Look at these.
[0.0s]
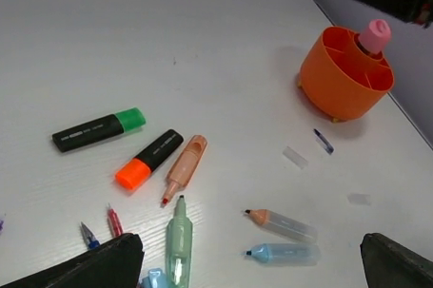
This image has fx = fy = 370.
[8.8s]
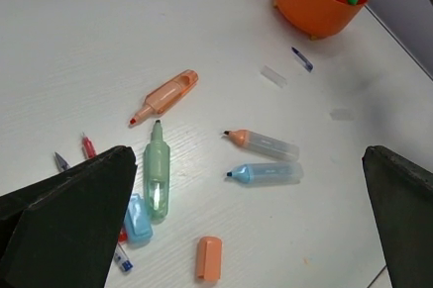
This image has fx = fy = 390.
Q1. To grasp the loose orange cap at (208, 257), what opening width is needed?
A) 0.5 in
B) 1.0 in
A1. B) 1.0 in

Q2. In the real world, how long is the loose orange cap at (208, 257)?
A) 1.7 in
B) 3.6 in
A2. A) 1.7 in

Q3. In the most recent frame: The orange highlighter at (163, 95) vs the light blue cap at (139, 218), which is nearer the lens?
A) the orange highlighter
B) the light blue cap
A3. B) the light blue cap

